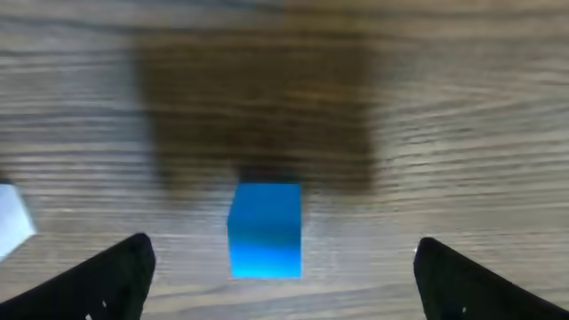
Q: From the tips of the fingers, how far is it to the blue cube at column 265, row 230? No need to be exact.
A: 0.01 m.
